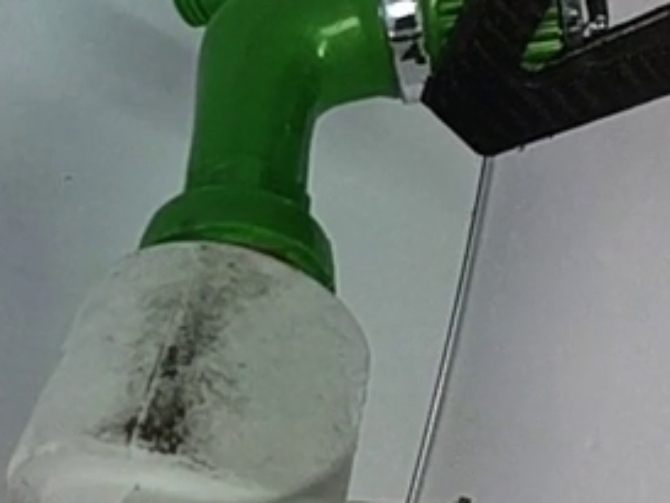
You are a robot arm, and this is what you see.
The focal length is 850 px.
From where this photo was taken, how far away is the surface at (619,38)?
~123 millimeters

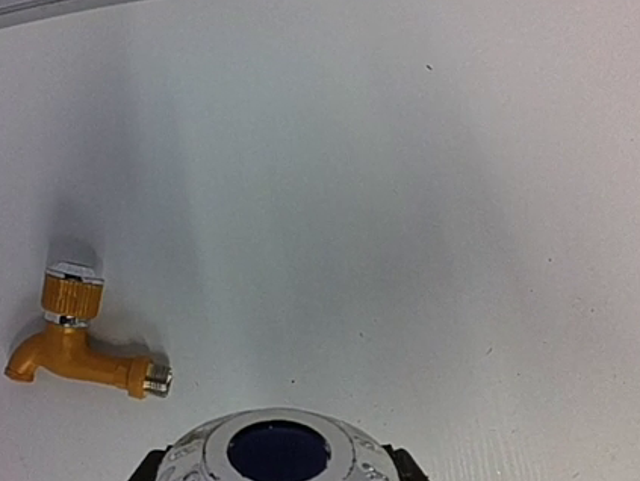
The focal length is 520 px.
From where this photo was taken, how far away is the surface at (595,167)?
~408 millimeters

